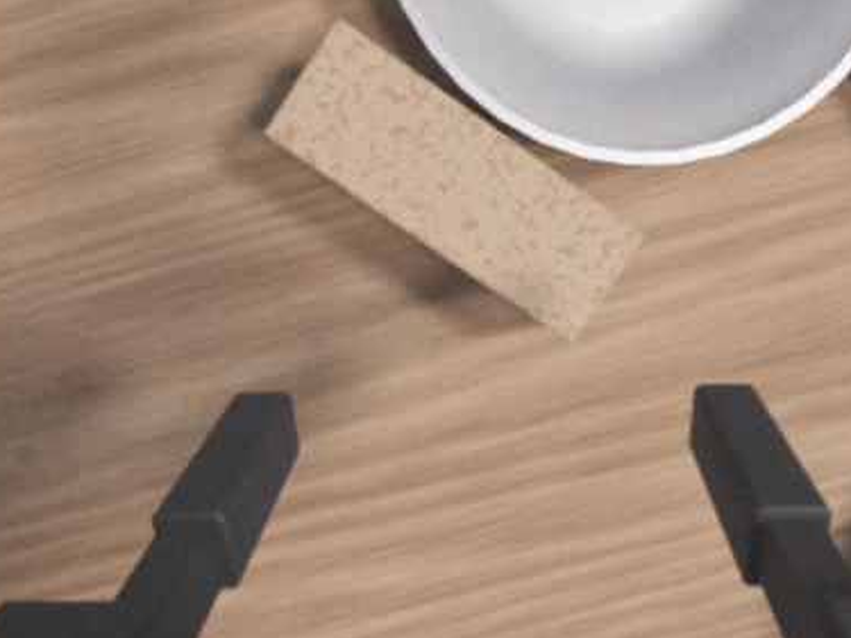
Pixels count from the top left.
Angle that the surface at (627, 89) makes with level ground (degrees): 30 deg
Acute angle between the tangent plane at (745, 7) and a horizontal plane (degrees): 28 deg
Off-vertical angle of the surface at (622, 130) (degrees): 40 deg
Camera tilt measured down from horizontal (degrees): 85 deg
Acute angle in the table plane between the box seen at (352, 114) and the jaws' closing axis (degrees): 36 deg
